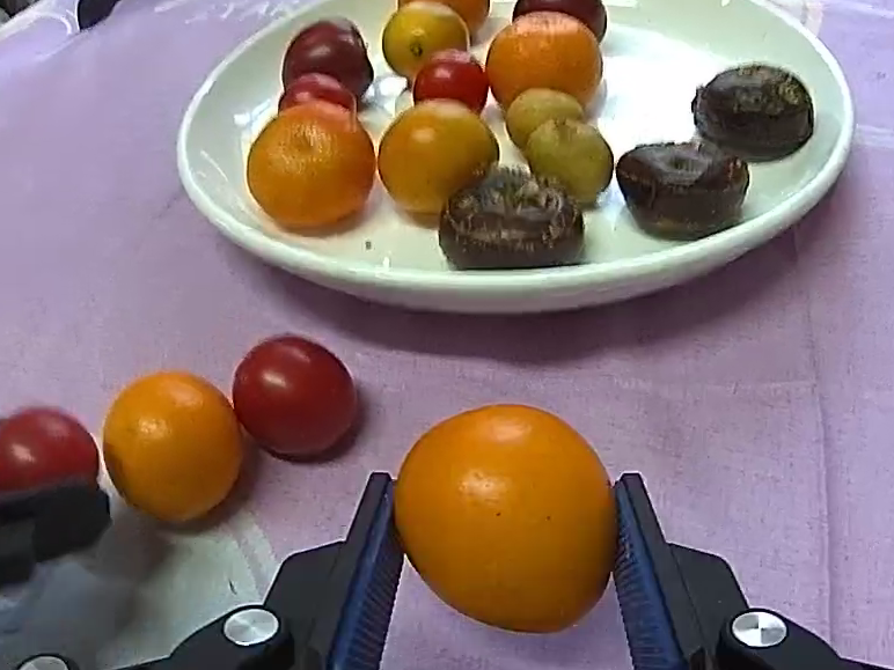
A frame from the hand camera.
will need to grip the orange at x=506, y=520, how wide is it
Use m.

approximately 0.035 m

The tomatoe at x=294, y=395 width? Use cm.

approximately 3.3 cm

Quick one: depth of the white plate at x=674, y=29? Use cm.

approximately 31.0 cm

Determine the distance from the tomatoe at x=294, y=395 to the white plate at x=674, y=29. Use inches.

approximately 9.7 in

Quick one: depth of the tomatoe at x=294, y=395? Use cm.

approximately 16.9 cm

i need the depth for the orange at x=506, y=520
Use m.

approximately 0.102 m

